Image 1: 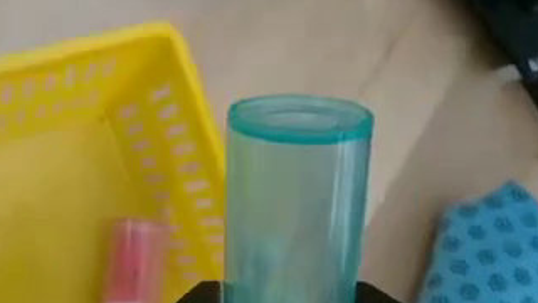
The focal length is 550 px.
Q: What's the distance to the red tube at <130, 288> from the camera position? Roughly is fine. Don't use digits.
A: twenty centimetres
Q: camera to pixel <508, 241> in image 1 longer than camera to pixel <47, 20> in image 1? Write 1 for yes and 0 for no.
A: 1
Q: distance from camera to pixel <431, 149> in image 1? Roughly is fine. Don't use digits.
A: thirty-six centimetres
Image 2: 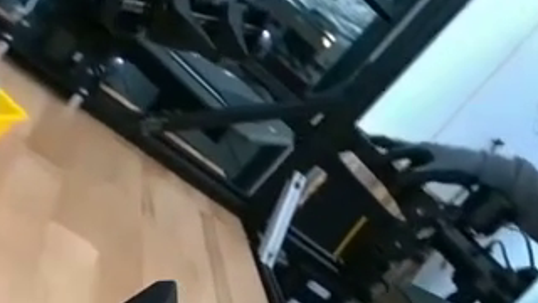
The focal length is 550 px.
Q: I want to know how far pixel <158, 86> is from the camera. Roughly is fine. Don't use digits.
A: seventy-seven centimetres
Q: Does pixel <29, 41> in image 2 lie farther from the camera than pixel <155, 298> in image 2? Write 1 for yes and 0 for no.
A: 1
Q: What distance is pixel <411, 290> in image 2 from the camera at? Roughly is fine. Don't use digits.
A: ten centimetres
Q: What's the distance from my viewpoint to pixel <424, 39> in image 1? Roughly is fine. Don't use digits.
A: thirty-seven centimetres
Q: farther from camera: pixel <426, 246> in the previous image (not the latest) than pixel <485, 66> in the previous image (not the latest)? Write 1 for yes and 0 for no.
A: 0
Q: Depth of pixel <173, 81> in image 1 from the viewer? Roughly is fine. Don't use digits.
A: twenty centimetres
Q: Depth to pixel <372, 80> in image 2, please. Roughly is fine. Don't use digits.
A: seventy-nine centimetres
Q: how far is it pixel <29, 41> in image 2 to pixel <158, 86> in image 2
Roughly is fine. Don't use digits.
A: twenty centimetres
